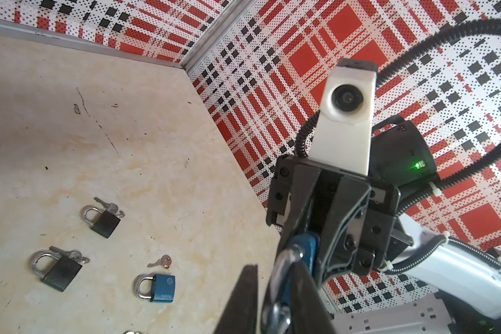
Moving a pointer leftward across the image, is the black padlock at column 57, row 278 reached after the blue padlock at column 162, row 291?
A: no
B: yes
B
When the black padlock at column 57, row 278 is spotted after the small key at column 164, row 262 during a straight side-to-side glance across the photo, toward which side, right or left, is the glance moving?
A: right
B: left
B
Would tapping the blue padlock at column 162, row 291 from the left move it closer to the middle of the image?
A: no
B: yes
B
